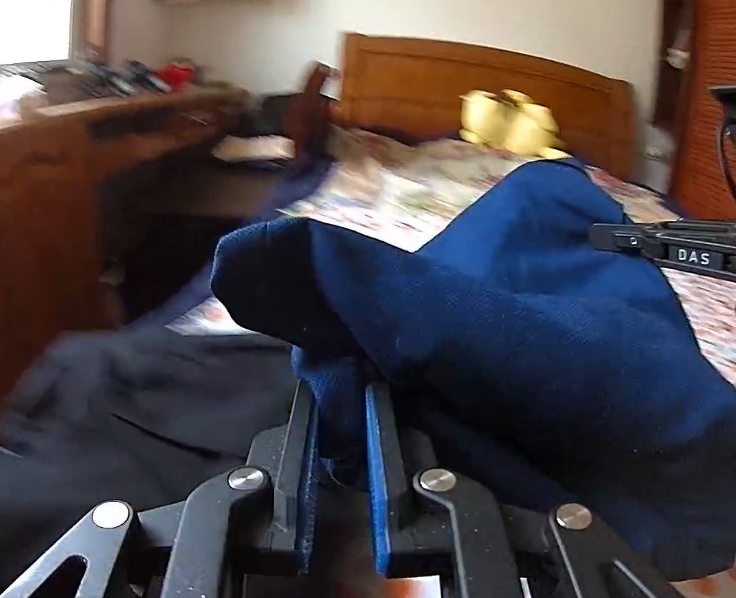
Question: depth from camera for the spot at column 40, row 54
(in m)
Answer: Roughly 0.996 meters from the viewpoint.

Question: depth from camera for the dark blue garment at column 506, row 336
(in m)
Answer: Roughly 0.124 meters from the viewpoint.

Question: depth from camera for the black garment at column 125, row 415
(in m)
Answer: Roughly 0.252 meters from the viewpoint.

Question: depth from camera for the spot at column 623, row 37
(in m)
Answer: Roughly 1.632 meters from the viewpoint.

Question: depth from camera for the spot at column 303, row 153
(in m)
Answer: Roughly 1.259 meters from the viewpoint.

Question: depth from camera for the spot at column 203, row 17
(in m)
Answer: Roughly 1.661 meters from the viewpoint.

